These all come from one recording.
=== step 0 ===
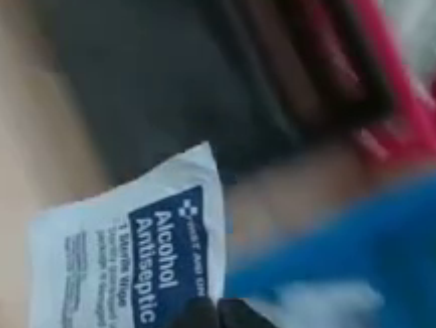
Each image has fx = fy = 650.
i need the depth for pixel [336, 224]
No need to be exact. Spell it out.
Two hundred twenty millimetres

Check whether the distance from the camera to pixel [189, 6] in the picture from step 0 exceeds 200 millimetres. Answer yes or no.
Yes

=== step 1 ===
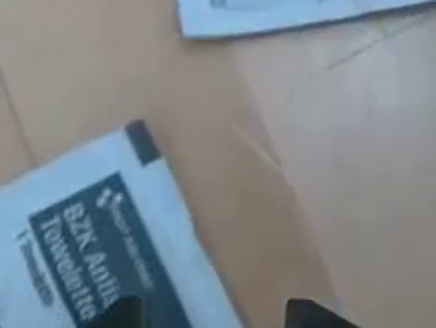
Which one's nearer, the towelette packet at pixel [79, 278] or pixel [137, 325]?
Pixel [137, 325]

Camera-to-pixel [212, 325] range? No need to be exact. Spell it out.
One hundred twenty millimetres

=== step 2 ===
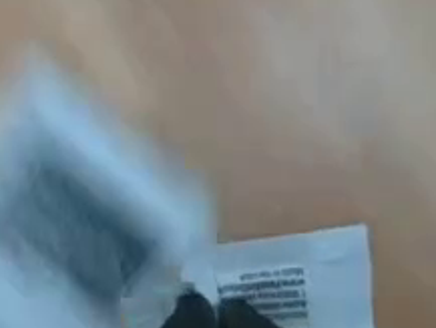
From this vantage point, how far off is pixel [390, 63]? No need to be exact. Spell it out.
One hundred twenty-five millimetres

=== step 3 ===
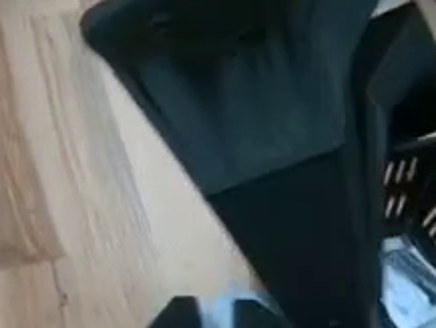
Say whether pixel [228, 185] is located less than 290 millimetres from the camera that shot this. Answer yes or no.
Yes

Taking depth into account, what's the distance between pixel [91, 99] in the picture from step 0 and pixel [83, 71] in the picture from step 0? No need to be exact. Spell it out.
Twelve millimetres

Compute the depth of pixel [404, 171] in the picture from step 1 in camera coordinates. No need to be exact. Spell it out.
One hundred twenty-three millimetres

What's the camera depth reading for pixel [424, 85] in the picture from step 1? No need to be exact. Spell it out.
One hundred twenty-five millimetres

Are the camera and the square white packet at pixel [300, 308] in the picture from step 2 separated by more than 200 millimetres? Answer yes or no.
No

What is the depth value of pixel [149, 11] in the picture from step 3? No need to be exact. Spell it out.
One hundred twenty-seven millimetres

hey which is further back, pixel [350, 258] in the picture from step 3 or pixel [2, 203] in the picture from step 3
Pixel [2, 203] in the picture from step 3

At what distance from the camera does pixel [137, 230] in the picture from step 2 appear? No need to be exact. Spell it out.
One hundred twenty millimetres

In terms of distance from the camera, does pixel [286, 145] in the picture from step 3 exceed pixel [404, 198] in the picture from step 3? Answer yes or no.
No

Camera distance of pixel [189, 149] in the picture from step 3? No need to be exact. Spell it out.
One hundred twenty-eight millimetres

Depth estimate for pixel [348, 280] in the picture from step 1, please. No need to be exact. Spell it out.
One hundred twenty-one millimetres

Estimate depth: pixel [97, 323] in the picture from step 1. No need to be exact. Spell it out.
Ninety-two millimetres

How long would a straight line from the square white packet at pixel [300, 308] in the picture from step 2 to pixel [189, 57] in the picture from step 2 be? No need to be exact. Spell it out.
Fifty-one millimetres

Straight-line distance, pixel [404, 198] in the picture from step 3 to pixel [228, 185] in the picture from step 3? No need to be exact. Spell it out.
Two hundred fifty-four millimetres

